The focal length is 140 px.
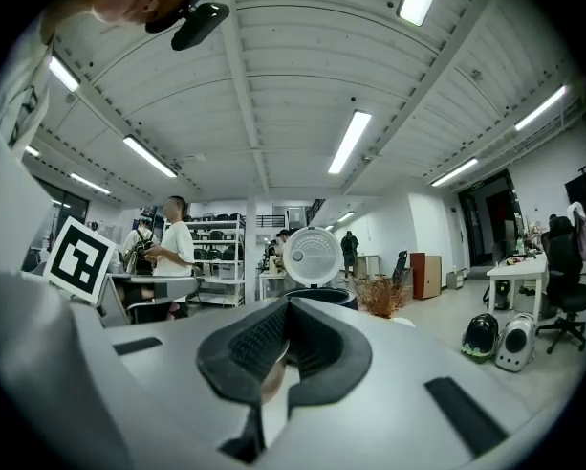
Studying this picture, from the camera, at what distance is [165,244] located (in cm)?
89.1

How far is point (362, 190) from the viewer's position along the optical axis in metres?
3.707

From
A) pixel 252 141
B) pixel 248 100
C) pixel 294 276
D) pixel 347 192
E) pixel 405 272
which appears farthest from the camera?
pixel 347 192

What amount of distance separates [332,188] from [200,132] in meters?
3.193

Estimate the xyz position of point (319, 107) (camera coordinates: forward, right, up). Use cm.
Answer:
(145.8, 35.1, 162.7)

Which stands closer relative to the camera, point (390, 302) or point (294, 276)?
point (390, 302)

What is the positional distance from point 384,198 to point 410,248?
1.566 meters

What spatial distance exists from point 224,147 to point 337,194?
9.486ft

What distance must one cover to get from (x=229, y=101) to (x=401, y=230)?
13.655 feet

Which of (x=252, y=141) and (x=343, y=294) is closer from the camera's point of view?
(x=343, y=294)

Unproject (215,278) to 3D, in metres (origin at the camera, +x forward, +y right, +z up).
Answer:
(2.810, -1.648, -0.932)

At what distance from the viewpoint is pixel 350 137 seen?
4.848 ft

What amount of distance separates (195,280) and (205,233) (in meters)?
3.550

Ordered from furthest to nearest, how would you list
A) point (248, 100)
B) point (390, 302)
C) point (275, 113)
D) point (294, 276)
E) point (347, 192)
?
point (347, 192) > point (275, 113) > point (248, 100) > point (294, 276) > point (390, 302)

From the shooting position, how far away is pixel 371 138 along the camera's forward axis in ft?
6.253

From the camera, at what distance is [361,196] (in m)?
3.700

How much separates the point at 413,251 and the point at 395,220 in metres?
0.933

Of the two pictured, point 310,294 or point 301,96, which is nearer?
point 310,294

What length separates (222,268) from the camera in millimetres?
2861

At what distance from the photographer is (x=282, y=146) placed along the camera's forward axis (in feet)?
7.219

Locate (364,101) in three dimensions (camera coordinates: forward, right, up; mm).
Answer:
(1290, 911, 1655)

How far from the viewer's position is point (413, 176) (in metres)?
2.848

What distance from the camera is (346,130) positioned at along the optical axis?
55.00 inches
